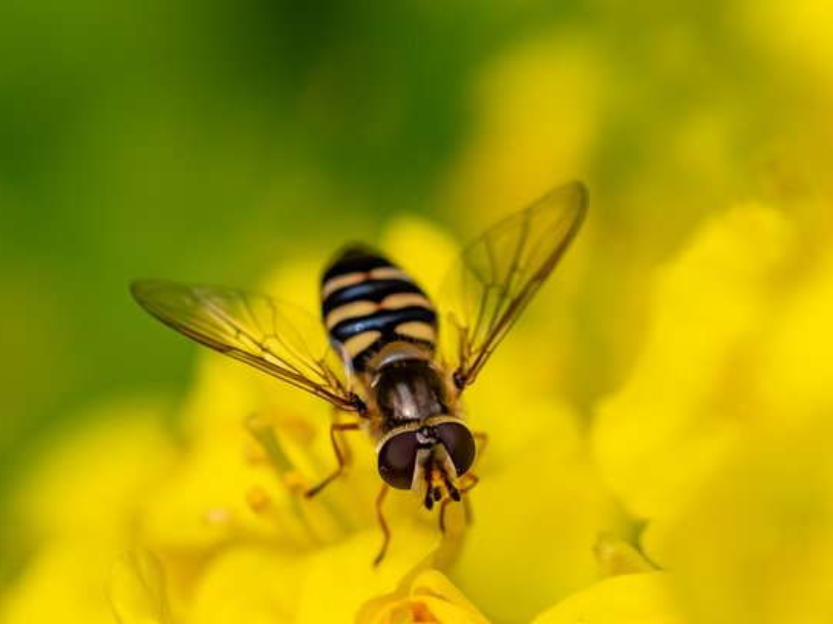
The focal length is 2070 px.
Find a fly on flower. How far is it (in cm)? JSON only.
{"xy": [391, 341], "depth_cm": 7.7}
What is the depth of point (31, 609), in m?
0.08
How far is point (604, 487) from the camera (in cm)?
7.3
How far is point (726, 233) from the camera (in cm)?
7.5
